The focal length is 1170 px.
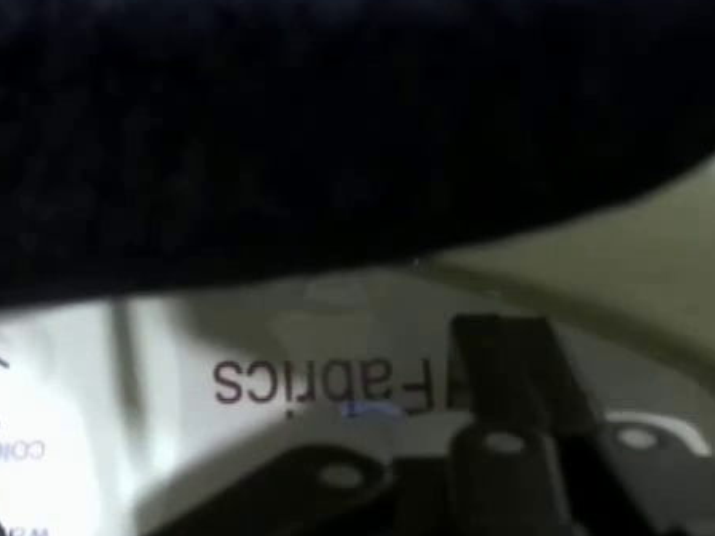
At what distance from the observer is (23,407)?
170 millimetres

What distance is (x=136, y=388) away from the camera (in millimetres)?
173

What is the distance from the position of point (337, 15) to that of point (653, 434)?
70mm

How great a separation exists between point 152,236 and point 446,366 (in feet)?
0.323

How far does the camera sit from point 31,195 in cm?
8.7

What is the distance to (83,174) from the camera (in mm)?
87

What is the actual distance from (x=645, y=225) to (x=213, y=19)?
5.02 inches

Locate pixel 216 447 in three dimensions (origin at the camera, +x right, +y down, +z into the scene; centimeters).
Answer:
(-2.1, 2.6, 17.2)

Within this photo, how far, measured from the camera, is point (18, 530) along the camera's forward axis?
0.534 ft

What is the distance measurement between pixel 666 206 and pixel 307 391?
69 mm

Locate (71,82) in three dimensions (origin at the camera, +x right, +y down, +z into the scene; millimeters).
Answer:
(-21, -14, 85)

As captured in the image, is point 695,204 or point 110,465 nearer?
point 110,465

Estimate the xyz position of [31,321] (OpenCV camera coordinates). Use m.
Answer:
(-0.050, 0.008, 0.175)

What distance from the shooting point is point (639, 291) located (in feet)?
0.624

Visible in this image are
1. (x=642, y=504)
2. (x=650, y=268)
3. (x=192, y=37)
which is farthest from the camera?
(x=650, y=268)

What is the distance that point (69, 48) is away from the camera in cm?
8.4

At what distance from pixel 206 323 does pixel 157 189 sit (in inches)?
3.67

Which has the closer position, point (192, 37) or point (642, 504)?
point (192, 37)

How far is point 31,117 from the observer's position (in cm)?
8.5

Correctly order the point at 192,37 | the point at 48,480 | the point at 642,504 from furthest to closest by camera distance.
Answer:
the point at 48,480, the point at 642,504, the point at 192,37

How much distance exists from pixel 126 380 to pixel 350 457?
0.201 feet

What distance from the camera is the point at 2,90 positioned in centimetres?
8.5

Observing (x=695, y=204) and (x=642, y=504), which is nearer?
(x=642, y=504)
